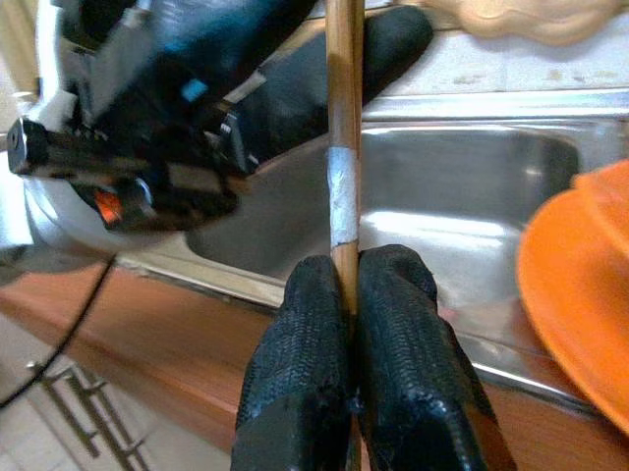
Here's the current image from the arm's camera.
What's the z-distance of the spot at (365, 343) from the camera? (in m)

Around 0.070 m.

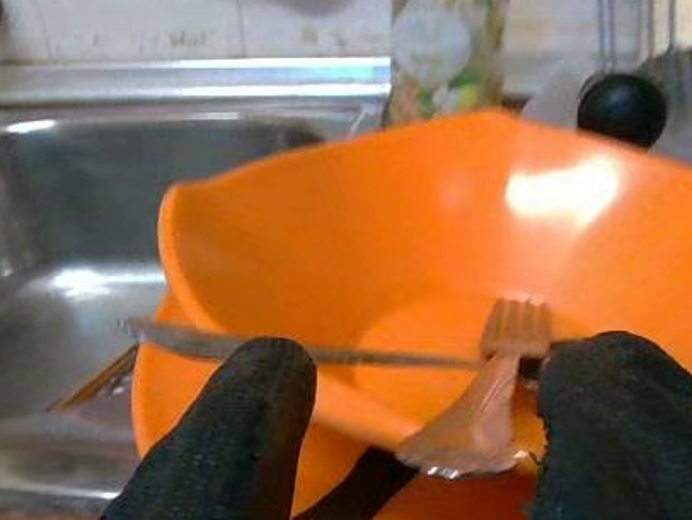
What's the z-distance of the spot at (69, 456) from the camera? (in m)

Around 0.215 m.

